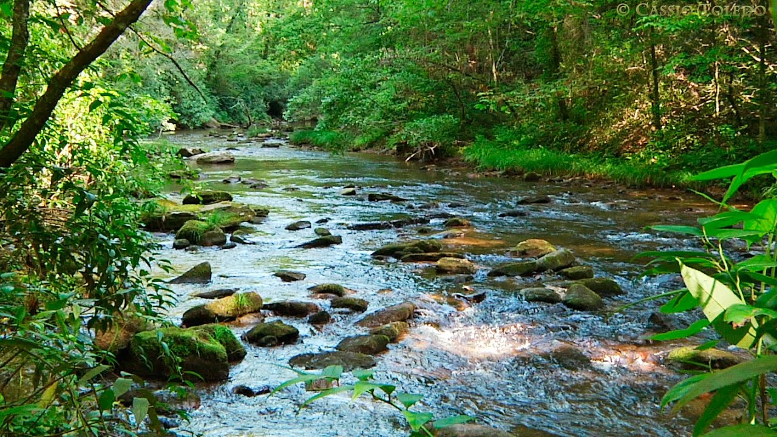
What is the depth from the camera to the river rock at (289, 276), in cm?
744.9
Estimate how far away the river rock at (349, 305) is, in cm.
635.5
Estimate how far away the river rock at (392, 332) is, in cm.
564.5
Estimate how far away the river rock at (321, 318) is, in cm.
599.6
